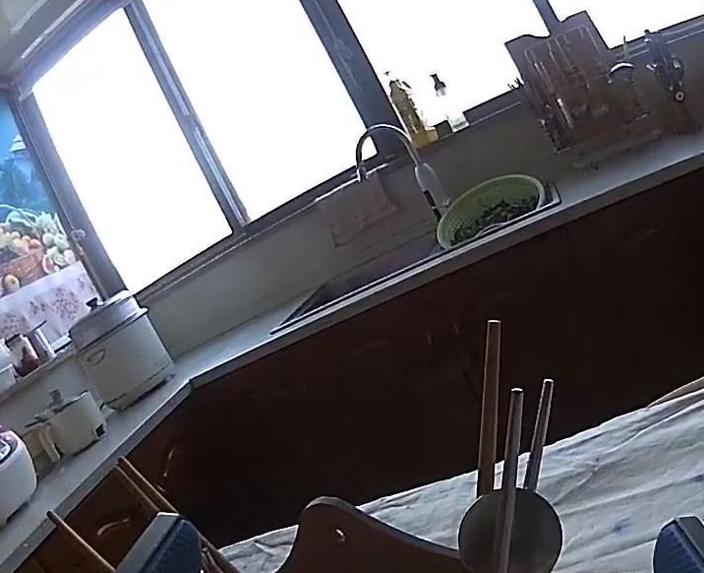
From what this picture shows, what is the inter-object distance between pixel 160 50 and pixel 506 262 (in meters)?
1.690

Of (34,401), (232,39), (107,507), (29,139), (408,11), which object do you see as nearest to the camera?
(107,507)

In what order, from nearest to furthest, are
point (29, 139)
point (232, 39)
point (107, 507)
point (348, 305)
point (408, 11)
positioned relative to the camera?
point (107, 507) → point (348, 305) → point (408, 11) → point (232, 39) → point (29, 139)

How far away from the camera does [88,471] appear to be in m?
1.245

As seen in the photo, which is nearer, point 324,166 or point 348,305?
point 348,305

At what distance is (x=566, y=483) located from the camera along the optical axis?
446 mm

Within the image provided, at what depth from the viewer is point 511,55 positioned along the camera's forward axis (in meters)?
1.626

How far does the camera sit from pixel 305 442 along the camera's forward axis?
5.230 feet

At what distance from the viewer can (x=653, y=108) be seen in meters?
1.468

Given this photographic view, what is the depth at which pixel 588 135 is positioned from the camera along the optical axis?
1.540m

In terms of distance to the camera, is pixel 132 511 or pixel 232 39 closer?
pixel 132 511

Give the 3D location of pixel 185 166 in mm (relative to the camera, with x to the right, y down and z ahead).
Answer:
(-665, -480, 2321)

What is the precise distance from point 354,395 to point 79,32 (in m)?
1.942

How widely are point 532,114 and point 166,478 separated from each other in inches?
56.37

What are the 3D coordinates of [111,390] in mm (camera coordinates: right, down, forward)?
(-742, 299, 1736)

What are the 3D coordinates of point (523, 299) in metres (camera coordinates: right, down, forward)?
(0.385, 0.027, 1.328)

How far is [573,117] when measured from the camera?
1538 mm

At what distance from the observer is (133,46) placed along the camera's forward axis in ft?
7.342

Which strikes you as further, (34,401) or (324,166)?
(324,166)

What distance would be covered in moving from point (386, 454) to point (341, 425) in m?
0.141

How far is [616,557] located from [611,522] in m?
0.038

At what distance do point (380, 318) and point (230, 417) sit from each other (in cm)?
53.3

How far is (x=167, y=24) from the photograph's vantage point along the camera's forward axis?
2.196 m
